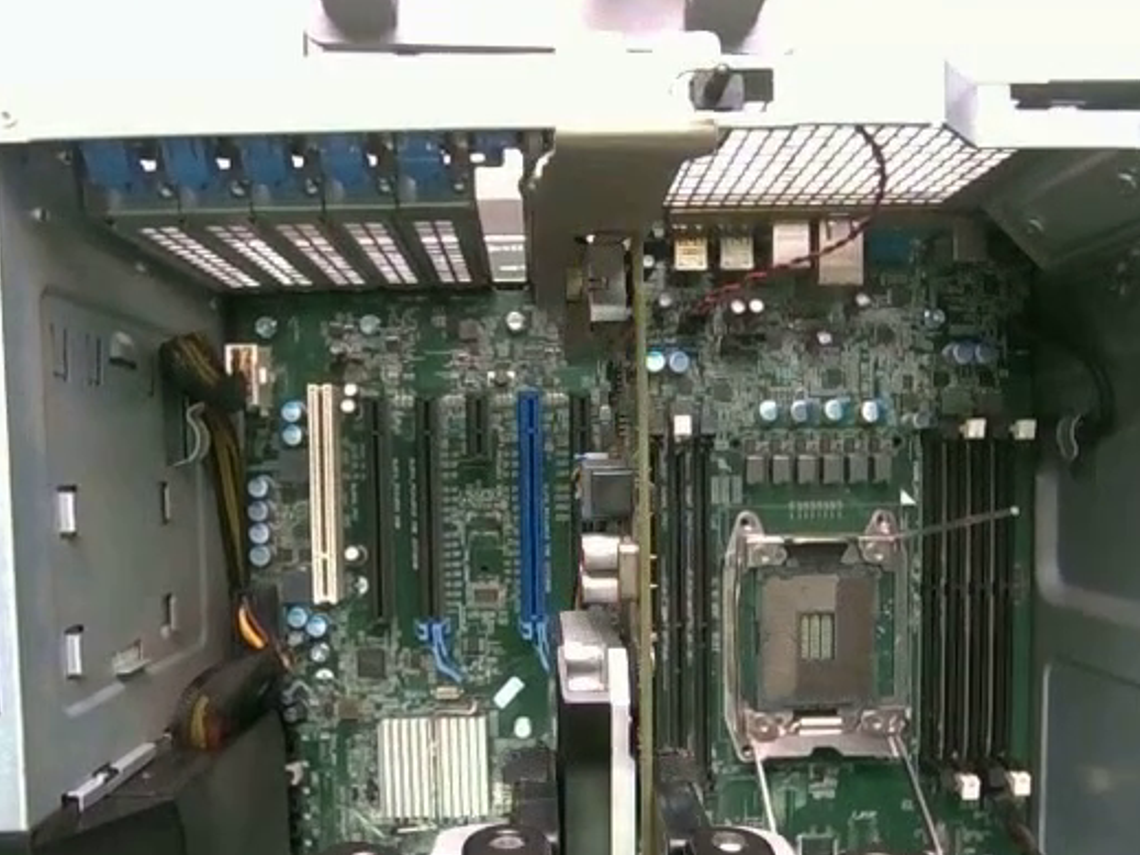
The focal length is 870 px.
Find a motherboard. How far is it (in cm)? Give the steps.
Pixel: (842, 429)
Opposite edges: (251, 556), (1026, 556)
Size in pixels = 1026 − 251 = 775 px
Actual size ≈ 31.4 cm
Depth = focal length × actual size / size in pixels = 870 × 31.4 / 775 = 35.2 cm
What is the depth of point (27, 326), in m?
0.213
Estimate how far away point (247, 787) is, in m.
0.292
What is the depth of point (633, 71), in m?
0.197
